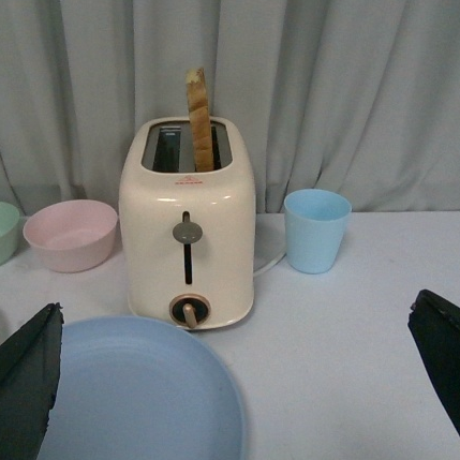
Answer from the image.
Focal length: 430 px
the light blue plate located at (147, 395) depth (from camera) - 14.5in.
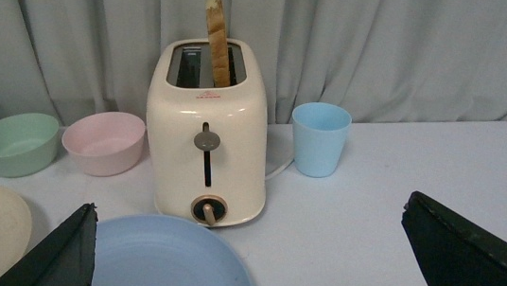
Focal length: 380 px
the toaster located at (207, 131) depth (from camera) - 14.0in.
